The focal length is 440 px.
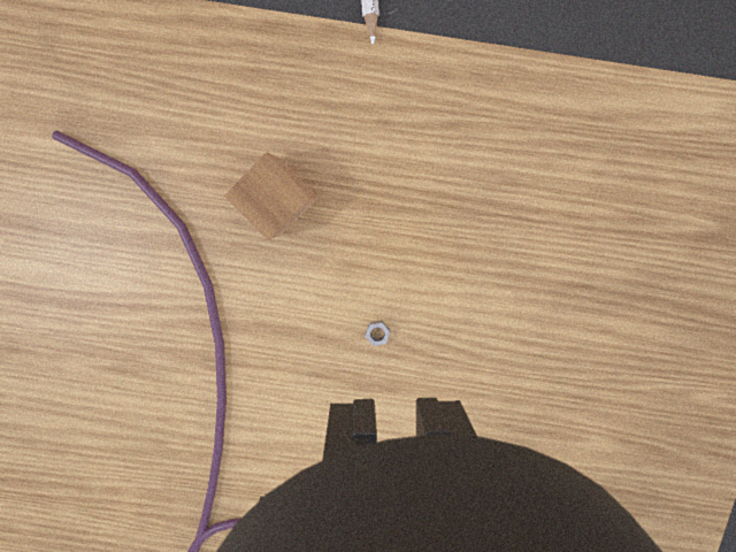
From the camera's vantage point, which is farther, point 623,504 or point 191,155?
point 623,504

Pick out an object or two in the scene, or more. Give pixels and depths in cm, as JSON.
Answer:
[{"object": "block", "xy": [270, 196], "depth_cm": 21.7}, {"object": "nut", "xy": [374, 339], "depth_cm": 25.5}]

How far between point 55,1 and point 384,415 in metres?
0.293

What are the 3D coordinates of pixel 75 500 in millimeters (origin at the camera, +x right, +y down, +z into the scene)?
(-191, 146, 284)

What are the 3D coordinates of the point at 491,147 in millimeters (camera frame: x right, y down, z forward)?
(68, -70, 239)

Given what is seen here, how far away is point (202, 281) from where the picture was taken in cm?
25.1

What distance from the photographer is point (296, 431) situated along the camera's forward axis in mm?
272

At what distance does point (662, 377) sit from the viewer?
0.260 metres

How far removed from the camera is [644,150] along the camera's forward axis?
237 mm

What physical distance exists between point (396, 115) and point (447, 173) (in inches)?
1.66

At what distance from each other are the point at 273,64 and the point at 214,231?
0.097 meters

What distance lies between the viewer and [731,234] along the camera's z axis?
0.244 metres

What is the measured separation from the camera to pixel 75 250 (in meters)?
0.255

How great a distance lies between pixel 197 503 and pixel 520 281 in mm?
247

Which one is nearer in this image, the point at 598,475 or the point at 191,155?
the point at 191,155

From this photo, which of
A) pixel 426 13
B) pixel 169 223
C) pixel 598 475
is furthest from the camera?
pixel 598 475

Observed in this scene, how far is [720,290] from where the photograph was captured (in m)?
0.250

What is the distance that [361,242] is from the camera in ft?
0.821
